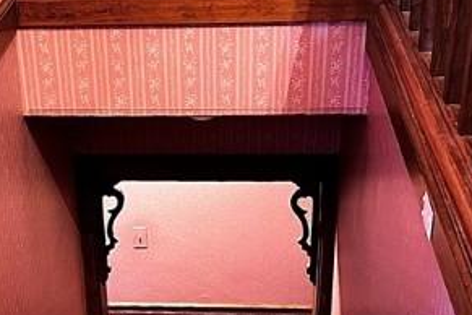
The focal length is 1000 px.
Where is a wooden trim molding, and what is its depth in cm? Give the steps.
Location: (203, 7)
Edge pixels: (18, 10), (394, 0)
Size in the image = √((394 − 18)² + (10 − 0)²) = 376 px
Real size ≈ 90.8 cm
Depth = focal length × real size ÷ size in the image = 1000 × 90.8 ÷ 376 = 241.5 cm
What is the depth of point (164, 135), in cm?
312.9
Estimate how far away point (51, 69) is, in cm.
250.6
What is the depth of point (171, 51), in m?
2.50
